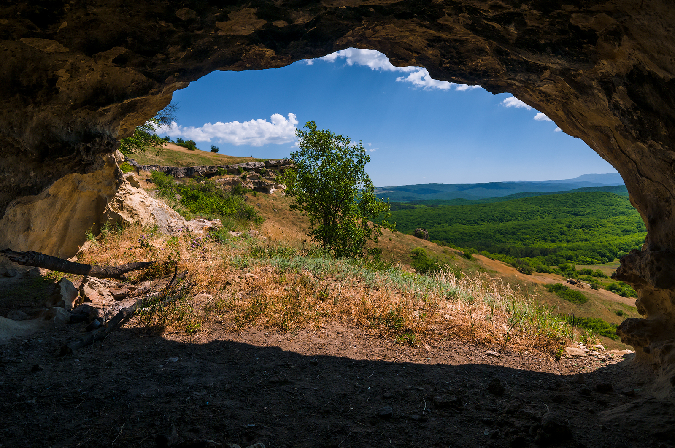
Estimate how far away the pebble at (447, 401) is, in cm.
280.9
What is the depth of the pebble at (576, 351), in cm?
418.4
